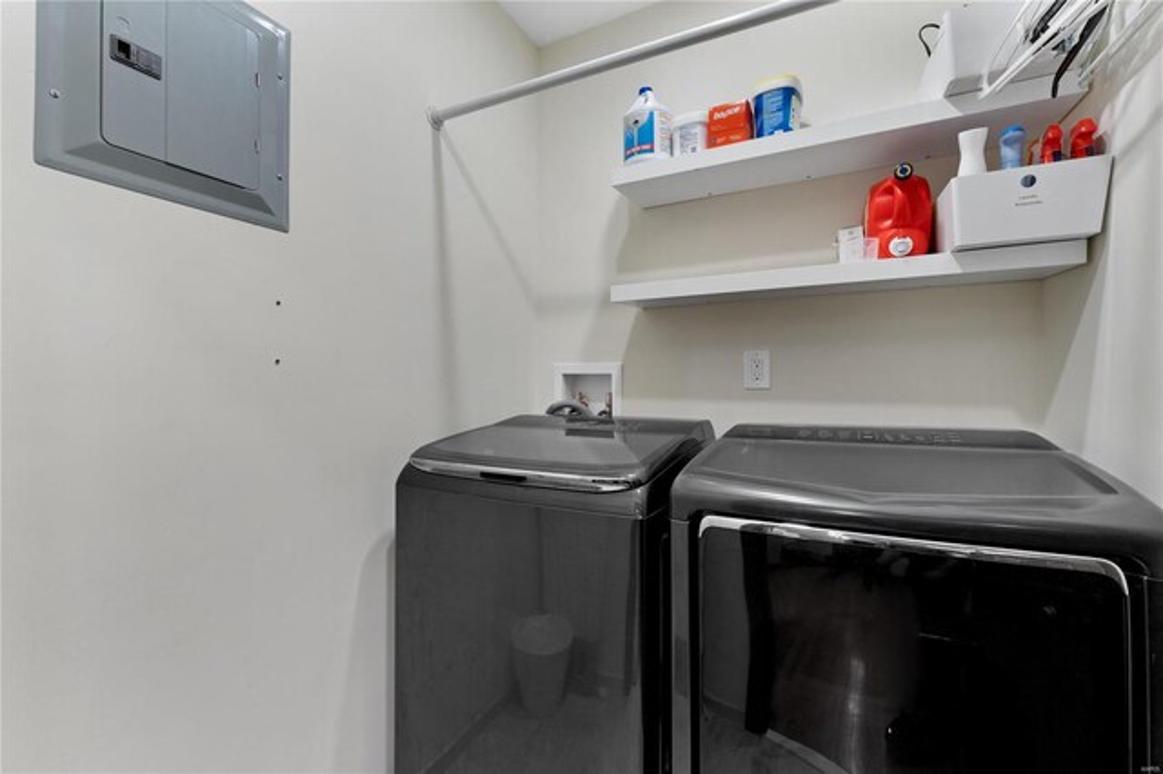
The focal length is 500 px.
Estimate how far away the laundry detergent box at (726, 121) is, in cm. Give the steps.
Edges: (729, 102), (729, 145)
True size ~ 12.3 cm
Apparent size = 145 - 102 = 43 px
Depth = focal length * true size / apparent size = 500 * 12.3 / 43 = 143.0 cm
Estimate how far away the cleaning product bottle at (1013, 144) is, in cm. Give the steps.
Edges: (1013, 124), (1010, 168)
True size ~ 10.0 cm
Apparent size = sqrt((1013 - 1010)**2 + (168 - 124)**2) = 44 px
Depth = focal length * true size / apparent size = 500 * 10.0 / 44 = 113.6 cm
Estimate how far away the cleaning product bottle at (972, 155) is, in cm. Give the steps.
Edges: (973, 128), (972, 175)
True size ~ 10.8 cm
Apparent size = sqrt((973 - 972)**2 + (175 - 128)**2) = 47 px
Depth = focal length * true size / apparent size = 500 * 10.8 / 47 = 114.9 cm
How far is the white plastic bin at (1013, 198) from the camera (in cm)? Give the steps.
Edges: (936, 214), (1107, 195)
True size ~ 35.7 cm
Apparent size = sqrt((1107 - 936)**2 + (214 - 195)**2) = 172 px
Depth = focal length * true size / apparent size = 500 * 35.7 / 172 = 103.8 cm
